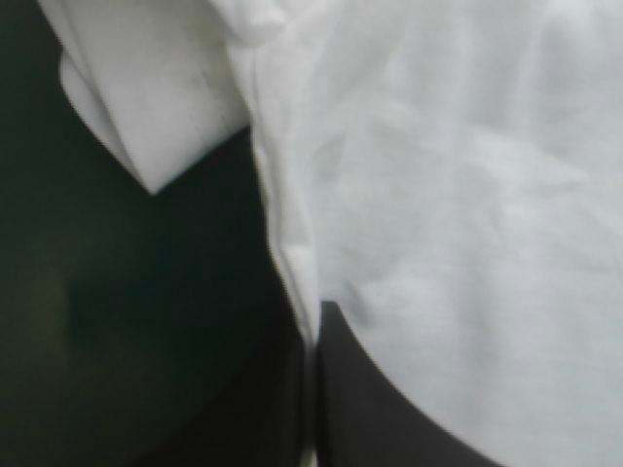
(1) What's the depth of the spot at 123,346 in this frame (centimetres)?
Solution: 12.4 centimetres
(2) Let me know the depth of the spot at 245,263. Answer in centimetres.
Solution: 12.6 centimetres
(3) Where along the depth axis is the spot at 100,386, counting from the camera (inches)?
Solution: 4.9 inches
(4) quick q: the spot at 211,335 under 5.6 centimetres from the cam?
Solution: Nope
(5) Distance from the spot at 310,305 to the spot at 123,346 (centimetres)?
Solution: 5.0 centimetres
